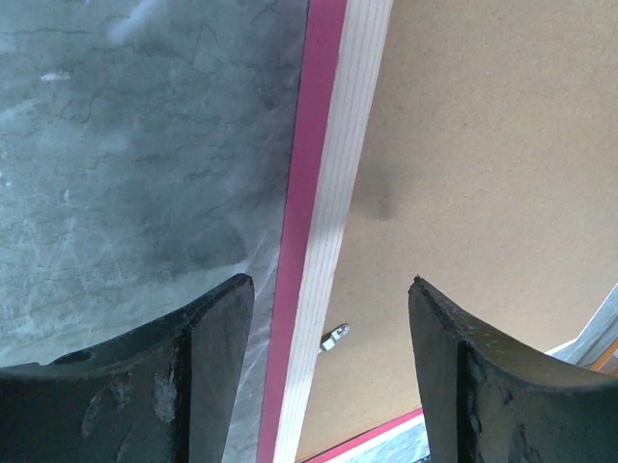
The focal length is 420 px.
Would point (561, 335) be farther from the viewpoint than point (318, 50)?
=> yep
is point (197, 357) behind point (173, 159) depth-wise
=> nope
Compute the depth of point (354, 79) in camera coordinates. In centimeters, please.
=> Point (354, 79) is at a depth of 12.5 cm.
